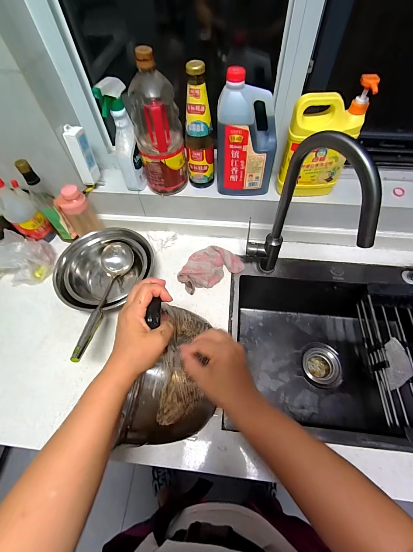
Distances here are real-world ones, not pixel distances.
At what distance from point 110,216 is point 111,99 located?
301 millimetres

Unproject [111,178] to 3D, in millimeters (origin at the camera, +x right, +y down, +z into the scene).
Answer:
(-276, -284, 727)

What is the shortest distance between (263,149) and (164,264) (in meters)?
0.391

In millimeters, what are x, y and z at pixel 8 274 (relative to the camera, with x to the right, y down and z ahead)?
(-554, -4, 700)

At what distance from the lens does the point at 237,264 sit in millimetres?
706

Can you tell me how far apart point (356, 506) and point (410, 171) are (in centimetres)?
80.1

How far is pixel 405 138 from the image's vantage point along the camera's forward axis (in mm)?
668

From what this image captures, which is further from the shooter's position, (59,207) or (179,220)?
(179,220)

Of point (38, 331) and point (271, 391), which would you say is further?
point (271, 391)

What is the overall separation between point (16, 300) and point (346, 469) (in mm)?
785

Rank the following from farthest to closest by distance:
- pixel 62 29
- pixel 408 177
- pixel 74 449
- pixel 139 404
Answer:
pixel 408 177 → pixel 62 29 → pixel 139 404 → pixel 74 449

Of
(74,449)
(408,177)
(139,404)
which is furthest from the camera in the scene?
(408,177)

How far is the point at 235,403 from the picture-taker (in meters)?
0.299

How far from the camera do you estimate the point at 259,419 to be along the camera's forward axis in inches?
11.56

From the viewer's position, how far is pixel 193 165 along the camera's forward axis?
0.640 meters

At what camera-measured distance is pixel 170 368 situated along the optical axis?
0.351 meters

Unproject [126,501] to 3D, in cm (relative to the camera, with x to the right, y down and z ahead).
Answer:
(-32.7, 91.7, 102.0)

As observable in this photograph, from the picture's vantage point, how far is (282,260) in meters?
0.726

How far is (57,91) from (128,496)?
140.5 centimetres

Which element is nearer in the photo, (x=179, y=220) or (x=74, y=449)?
(x=74, y=449)

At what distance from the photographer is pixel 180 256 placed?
739 mm

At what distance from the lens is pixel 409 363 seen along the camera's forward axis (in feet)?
2.075

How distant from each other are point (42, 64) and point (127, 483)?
1422mm
